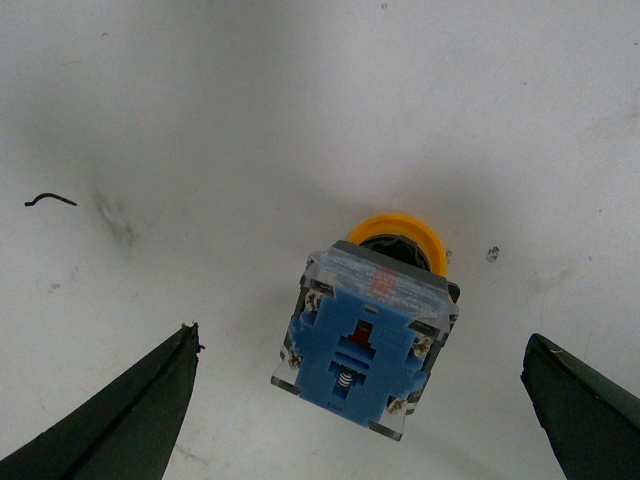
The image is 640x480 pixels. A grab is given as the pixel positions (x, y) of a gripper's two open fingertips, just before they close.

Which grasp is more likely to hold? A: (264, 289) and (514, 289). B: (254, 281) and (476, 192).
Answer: A

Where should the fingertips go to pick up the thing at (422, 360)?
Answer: [[283, 270], [475, 349]]

